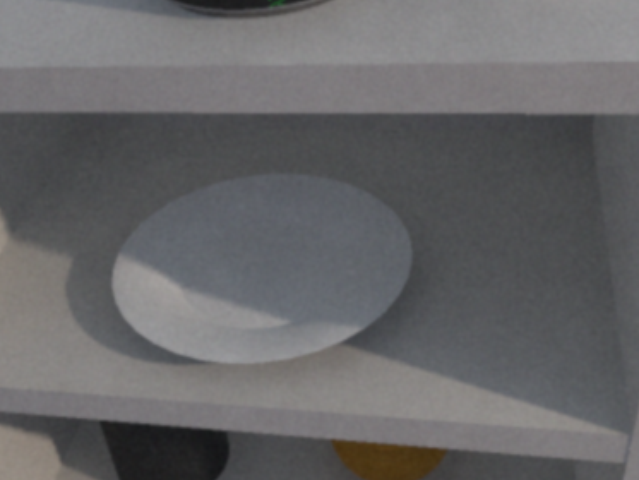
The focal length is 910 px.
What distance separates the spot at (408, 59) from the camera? The spot at (408, 59) sits about 11.5 inches away.
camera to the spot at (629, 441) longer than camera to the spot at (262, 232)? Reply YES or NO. NO.
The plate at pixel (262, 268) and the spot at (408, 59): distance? roughly 7.9 inches
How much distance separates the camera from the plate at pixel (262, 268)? Roughly 18.6 inches from the viewpoint.
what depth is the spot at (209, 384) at Roughly 16.3 inches from the viewpoint.
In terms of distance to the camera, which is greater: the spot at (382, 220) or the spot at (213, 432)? The spot at (213, 432) sits farther back.
